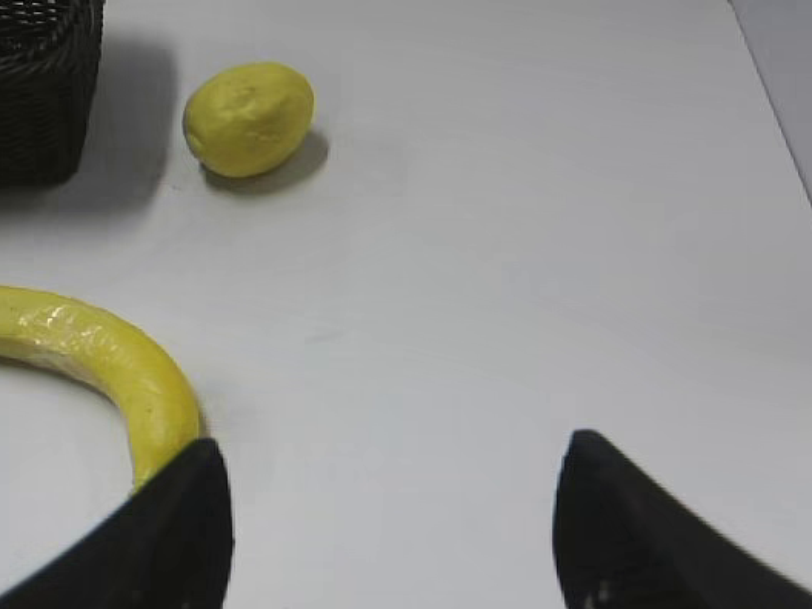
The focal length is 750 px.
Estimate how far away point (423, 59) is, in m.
0.549
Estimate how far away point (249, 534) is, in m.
0.329
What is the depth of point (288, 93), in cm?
43.3
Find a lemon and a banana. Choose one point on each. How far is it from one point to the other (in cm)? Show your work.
Lemon: at (248, 117), depth ≈ 42.3 cm
Banana: at (73, 356), depth ≈ 34.1 cm
Offset in the image plane ≈ 14.5 cm
Depth offset = 42.3 - 34.1 = 8.2 cm
Straight-line distance = √(offset in the image plane² + depth offset²) = √(14.5² + 8.2²) = 16.7 cm
